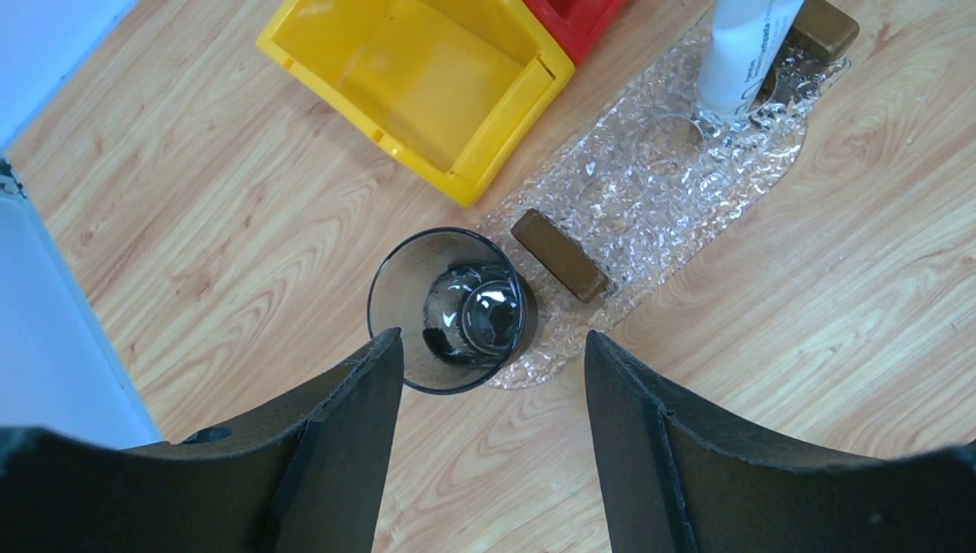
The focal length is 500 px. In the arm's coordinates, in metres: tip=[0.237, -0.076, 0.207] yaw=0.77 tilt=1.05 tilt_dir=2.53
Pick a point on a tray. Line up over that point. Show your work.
Tray: pixel (645, 202)
Spot straight below the gripper: (581, 345)
Offset right in the image ≈ 0.045 m
Offset up in the image ≈ 0.095 m
Image right, in the arm's axes = (cos(yaw), sin(yaw)) = (cos(0.77), sin(0.77)) = (0.718, 0.696)
Image up, in the arm's axes = (-sin(yaw), cos(yaw)) = (-0.696, 0.718)
Move = offset right × image right + offset up × image up = 0.045 × (0.718, 0.696) + 0.095 × (-0.696, 0.718) = (-0.034, 0.100) m
New position = tip + move = (0.237, -0.076) + (-0.034, 0.100) = (0.203, 0.024) m
Length of the move = √((-0.034)² + 0.100²) = 0.106 m
Lined up before the move (within 0.02 m)? 0.106 ≥ 0.02, so no
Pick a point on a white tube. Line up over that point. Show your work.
White tube: pixel (742, 46)
Spot straight below the gripper: (581, 345)
Offset right in the image ≈ 0.088 m
Offset up in the image ≈ 0.128 m
Image right, in the arm's axes = (cos(yaw), sin(yaw)) = (cos(0.77), sin(0.77)) = (0.718, 0.696)
Image up, in the arm's axes = (-sin(yaw), cos(yaw)) = (-0.696, 0.718)
Move = offset right × image right + offset up × image up = 0.088 × (0.718, 0.696) + 0.128 × (-0.696, 0.718) = (-0.026, 0.153) m
New position = tip + move = (0.237, -0.076) + (-0.026, 0.153) = (0.211, 0.077) m
Length of the move = √((-0.026)² + 0.153²) = 0.155 m
Lined up before the move (within 0.02 m)? 0.155 ≥ 0.02, so no
